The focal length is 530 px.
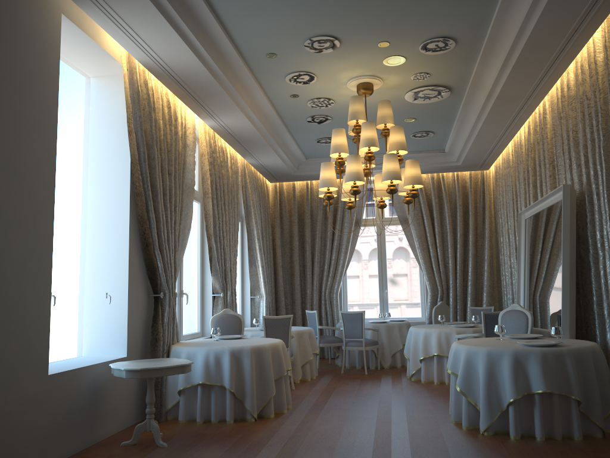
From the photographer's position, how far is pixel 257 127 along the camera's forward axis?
8498 millimetres

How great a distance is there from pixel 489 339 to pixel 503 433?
4.04 ft

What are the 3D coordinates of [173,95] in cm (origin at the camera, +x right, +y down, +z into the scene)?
(-182, -184, 728)

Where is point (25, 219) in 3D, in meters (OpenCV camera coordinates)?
(-2.29, -0.08, 4.33)

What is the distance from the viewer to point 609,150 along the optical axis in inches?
225

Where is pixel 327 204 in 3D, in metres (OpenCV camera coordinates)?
(0.31, -0.34, 7.34)

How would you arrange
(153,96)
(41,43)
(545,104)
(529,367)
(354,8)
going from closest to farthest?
1. (41,43)
2. (529,367)
3. (354,8)
4. (153,96)
5. (545,104)

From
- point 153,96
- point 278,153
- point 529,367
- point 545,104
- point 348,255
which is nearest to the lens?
point 529,367

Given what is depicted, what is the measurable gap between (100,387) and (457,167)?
8.62 m

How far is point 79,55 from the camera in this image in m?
5.79

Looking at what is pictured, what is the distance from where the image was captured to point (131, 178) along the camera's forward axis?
6.16m

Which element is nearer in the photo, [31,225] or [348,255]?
[31,225]

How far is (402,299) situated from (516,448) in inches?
543

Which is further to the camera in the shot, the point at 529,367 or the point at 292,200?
the point at 292,200

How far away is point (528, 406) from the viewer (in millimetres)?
5099

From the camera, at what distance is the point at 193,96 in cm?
706

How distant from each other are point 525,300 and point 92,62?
6.84 meters

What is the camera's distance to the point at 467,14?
5635mm

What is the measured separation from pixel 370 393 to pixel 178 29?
5.32m

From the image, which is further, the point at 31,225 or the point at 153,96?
the point at 153,96

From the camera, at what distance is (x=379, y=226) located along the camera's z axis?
12.4 meters

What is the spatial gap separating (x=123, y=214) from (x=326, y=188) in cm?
261

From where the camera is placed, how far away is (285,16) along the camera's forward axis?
5.59 m
